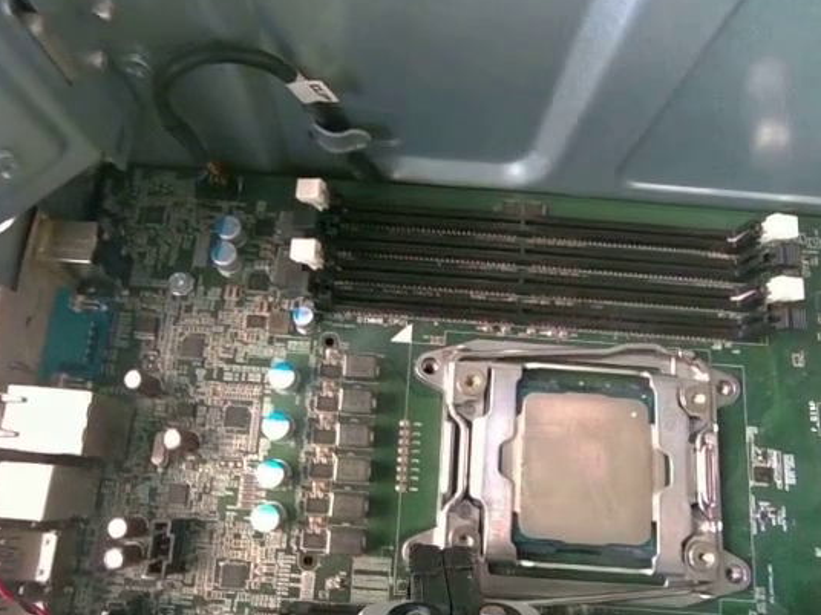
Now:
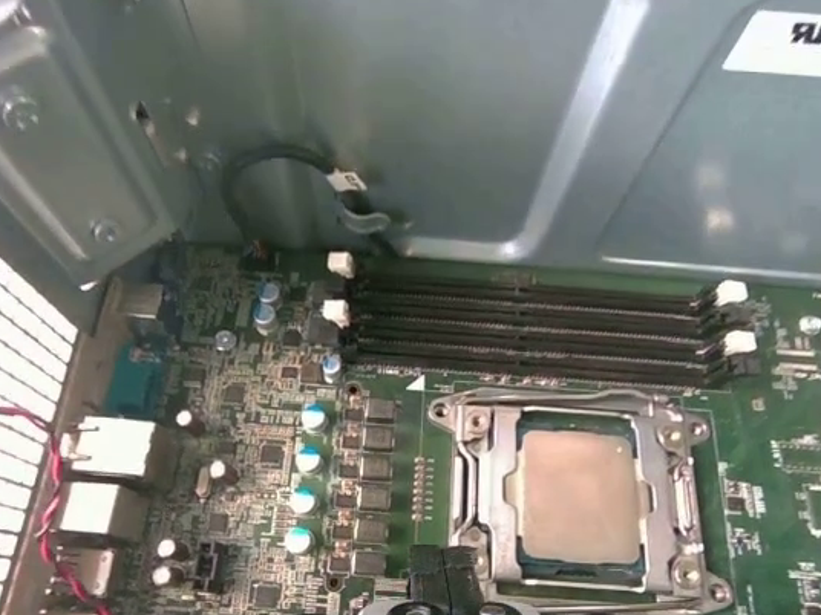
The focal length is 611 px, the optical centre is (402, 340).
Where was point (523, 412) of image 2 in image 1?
[524, 370]
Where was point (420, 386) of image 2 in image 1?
[407, 337]
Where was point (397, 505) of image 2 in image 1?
[378, 475]
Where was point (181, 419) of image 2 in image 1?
[130, 381]
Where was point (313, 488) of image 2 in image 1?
[284, 456]
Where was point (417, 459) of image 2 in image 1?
[402, 423]
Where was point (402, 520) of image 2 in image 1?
[383, 491]
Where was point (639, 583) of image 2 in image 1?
[648, 564]
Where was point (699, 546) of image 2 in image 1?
[717, 524]
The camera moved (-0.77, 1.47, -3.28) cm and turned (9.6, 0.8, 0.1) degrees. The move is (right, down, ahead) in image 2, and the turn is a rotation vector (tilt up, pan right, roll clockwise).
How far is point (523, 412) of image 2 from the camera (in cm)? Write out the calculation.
Same point in image 1: (524, 370)
Lens distortion: small
Without the rotation = (524, 370) rotated by (-9.6, -0.8, -0.1) degrees = (518, 474)
Shift in y = 474 - 412 = 62 px
Pixels from centre = 474 - 340 = 134 px
Depth = (focal length × move down - pixels from centre × move ahead) / shift = (611 × 1.47 - 134 × (-3.28)) / 62 = (898.17 - (-439.52)) / 62 = 1337.69 / 62 = 21.6 cm
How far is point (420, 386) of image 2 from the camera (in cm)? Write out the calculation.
Same point in image 1: (407, 337)
Lens distortion: small
Without the rotation = (407, 337) rotated by (-9.6, -0.8, -0.1) degrees = (399, 440)
Shift in y = 440 - 386 = 54 px
Pixels from centre = 440 - 340 = 100 px
Depth = (focal length × move down - pixels from centre × move ahead) / shift = (611 × 1.47 - 100 × (-3.28)) / 54 = (898.17 - (-328)) / 54 = 1226.17 / 54 = 22.7 cm
